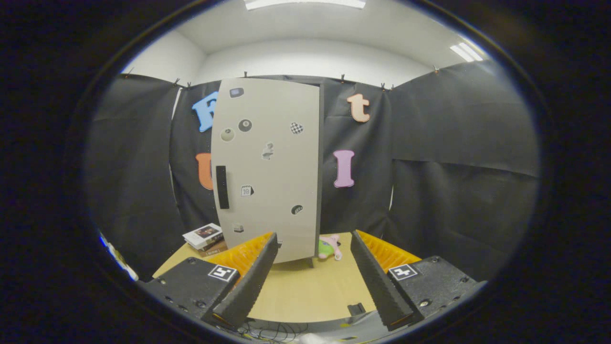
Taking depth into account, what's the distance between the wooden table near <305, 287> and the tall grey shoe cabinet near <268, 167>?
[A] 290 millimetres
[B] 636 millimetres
B
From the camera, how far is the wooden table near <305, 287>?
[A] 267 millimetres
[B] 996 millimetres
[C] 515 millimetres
C
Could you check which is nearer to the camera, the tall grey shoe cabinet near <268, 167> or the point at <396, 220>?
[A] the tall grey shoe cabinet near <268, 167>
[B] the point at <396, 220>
A
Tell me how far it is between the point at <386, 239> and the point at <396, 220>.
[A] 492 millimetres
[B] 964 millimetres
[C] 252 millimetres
C
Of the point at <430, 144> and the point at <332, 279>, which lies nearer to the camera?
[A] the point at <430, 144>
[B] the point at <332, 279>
B
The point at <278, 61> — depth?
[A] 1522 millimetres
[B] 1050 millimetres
B
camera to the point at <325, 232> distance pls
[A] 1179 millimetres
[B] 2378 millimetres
A
